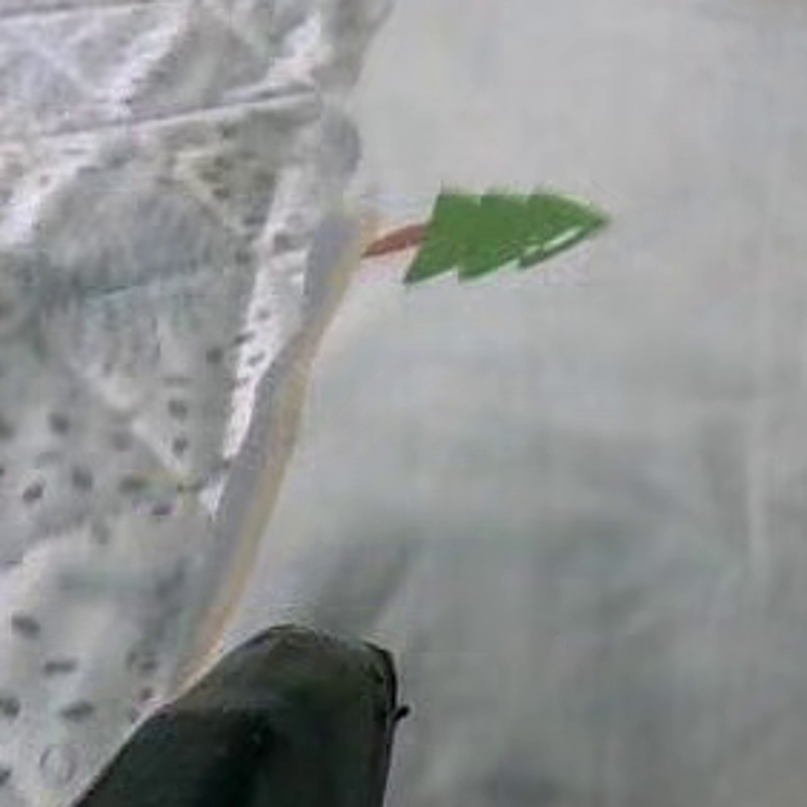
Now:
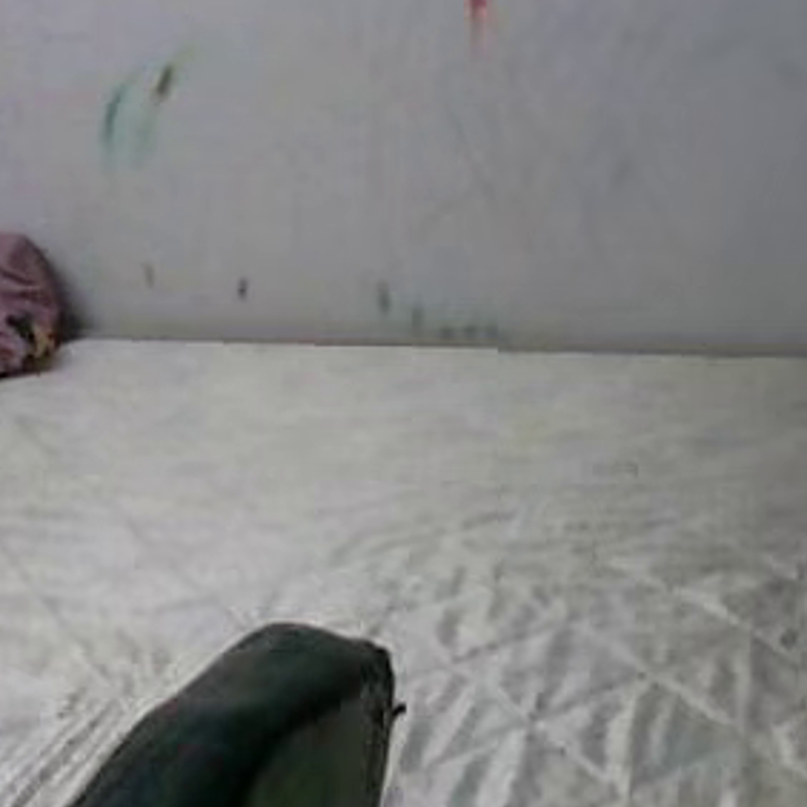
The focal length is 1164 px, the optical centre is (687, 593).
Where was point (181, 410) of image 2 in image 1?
out of view
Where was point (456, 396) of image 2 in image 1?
out of view
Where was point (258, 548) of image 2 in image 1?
out of view
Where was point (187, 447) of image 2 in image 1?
out of view
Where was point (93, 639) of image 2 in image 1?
out of view
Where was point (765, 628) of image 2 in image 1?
out of view
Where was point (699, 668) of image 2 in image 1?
out of view
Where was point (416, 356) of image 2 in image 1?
out of view
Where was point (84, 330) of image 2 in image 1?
out of view
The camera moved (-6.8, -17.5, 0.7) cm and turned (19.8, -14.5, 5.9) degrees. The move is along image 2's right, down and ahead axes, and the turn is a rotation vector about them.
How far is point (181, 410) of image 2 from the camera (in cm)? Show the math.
Match in image 1: out of view, so can't triangulate
Depth by eye ≈ 123.2 cm
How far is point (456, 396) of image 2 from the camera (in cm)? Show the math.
Match in image 1: out of view, so can't triangulate
Depth by eye ≈ 127.2 cm
